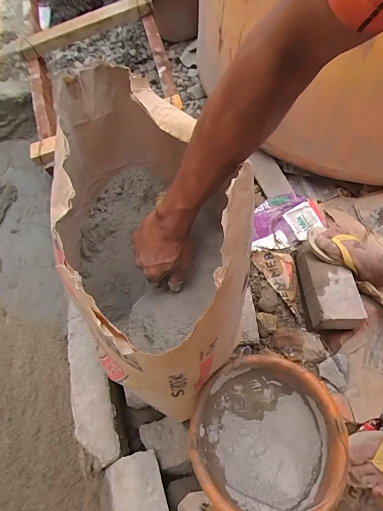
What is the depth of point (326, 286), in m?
0.761
